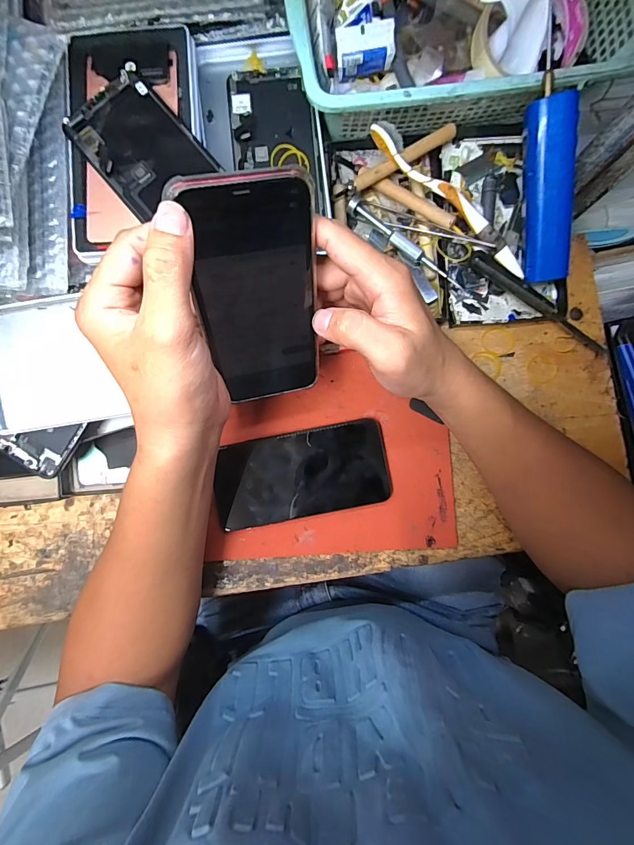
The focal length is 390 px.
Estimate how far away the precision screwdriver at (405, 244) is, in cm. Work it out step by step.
Edges: (348, 201), (462, 292)
Real size across the view ~ 13.0 cm
Size in pixels = sqrt((462 - 348)**2 + (292 - 201)**2) = 146 px
Distance from the camera = focal length * real size / size in pixels = 390 * 13.0 / 146 = 34.7 cm
